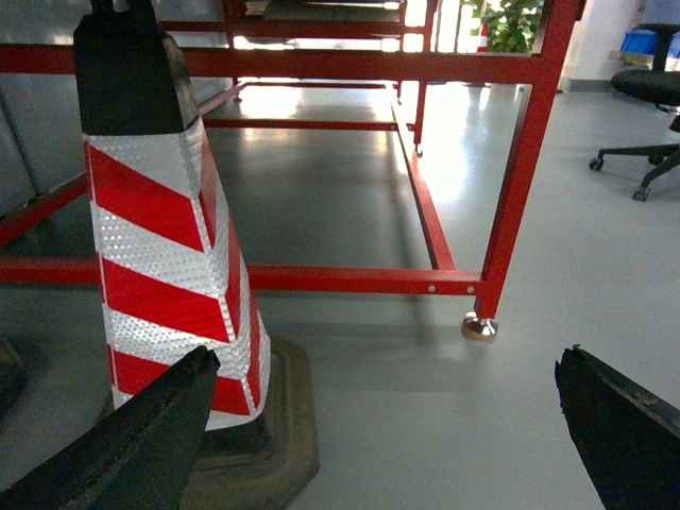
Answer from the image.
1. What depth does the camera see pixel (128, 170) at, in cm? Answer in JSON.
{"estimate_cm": 45.6}
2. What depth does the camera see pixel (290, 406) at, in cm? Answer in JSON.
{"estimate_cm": 73.9}
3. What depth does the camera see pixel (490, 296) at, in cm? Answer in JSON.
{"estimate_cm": 90.7}
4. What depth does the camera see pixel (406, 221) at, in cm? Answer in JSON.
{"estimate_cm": 146.1}
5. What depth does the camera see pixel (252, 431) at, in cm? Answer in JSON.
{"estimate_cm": 63.8}
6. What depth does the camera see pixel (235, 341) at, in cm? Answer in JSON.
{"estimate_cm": 56.8}
